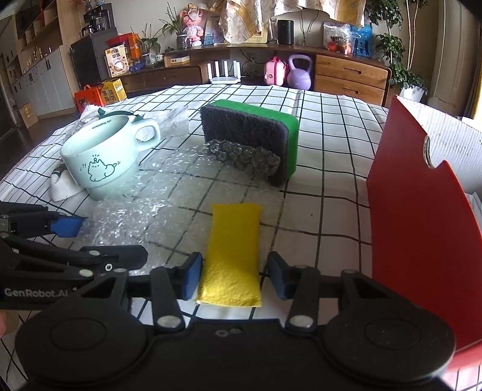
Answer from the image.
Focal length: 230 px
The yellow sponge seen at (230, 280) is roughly 0.04 meters across.
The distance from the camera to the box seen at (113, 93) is 1.73 meters.
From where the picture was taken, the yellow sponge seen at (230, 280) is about 0.15 meters away.
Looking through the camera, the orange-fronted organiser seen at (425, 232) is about 0.09 meters away.
